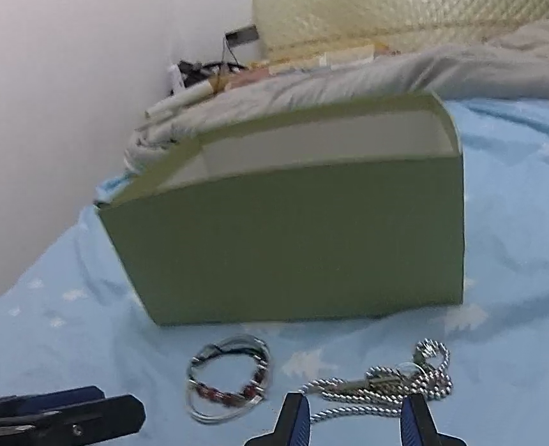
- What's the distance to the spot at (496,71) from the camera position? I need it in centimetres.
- Approximately 64 centimetres.
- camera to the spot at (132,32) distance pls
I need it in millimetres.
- It's 1585 millimetres away.
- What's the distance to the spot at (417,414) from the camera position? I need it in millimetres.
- Approximately 98 millimetres.
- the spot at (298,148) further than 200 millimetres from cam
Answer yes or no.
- Yes
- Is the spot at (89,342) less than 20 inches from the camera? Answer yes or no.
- Yes
